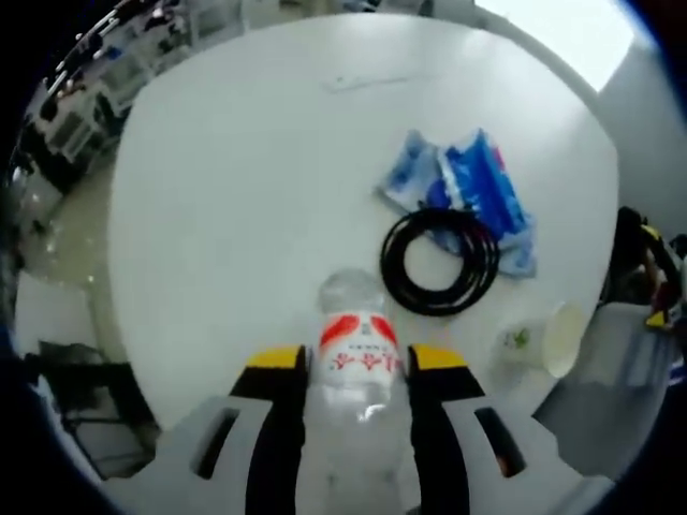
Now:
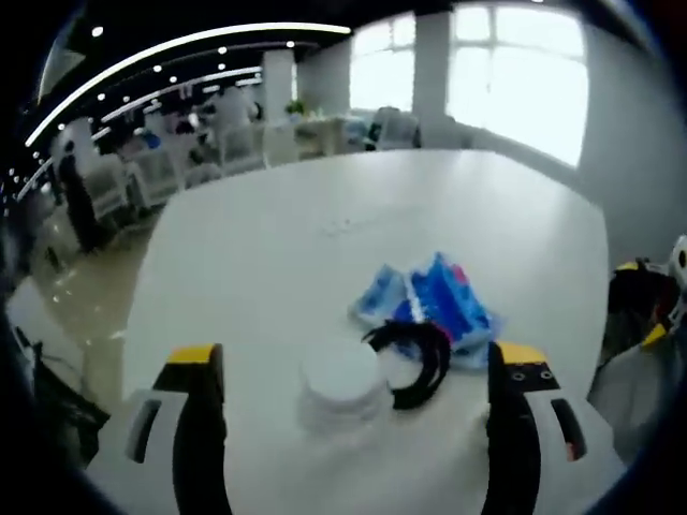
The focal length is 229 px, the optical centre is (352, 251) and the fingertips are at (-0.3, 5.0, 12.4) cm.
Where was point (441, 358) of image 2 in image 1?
[489, 259]
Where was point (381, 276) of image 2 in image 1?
[411, 144]
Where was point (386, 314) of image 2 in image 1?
[419, 194]
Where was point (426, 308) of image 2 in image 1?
[466, 193]
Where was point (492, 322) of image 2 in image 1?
[527, 224]
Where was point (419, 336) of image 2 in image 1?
[458, 226]
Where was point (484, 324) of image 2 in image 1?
[523, 225]
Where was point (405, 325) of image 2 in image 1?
[443, 212]
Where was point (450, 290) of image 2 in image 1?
[493, 177]
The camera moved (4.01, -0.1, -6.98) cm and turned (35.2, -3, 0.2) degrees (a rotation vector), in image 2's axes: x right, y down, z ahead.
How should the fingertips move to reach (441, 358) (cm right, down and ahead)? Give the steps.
In image 1: (489, 259)
Lens distortion: large, but it mostly cancels out here
Corrected for the turn = (489, 259) rotated by (-35.2, 3, -0.2) degrees = (545, 428)
Parallax in x = 545 - 441 = 104 px
Pixels from centre = 545 - 352 = 193 px
Depth = (focal length × move right - pixels from centre × move ahead) / parallax = (229 × 4.01 - 193 × (-6.98)) / 104 = (918.29 - (-1347.14)) / 104 = 2265.43 / 104 = 21.8 cm
Right of the camera ≈ 9.8 cm
Down from the camera ≈ 11.8 cm
From the fingertips = (right, down, depth) - fingertips = (9.8, 11.8, 21.8) - (-0.3, 5.0, 12.4) = (10.1, 6.8, 9.4) cm
If I closed now, would that point be between the fingertips? no
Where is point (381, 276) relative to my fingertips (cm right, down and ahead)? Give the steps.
In image 1: (411, 144)
Lens distortion: too large to triangulate
Estimated depth ≈ 33.7 cm
Right of the camera = (x - centre x) × depth / focal length = (381 - 352) × 33.7 / 229 = 4.3 cm
Down from the camera = (y - centre y) × depth / focal length = (276 - 251) × 33.7 / 229 = 3.7 cm
From the fingertips = (right, down, depth) - fingertips = (4.3, 3.7, 33.7) - (-0.3, 5.0, 12.4) = (4.6, -1.3, 21.3) cm
If I closed now, would that point be between the fingertips? no
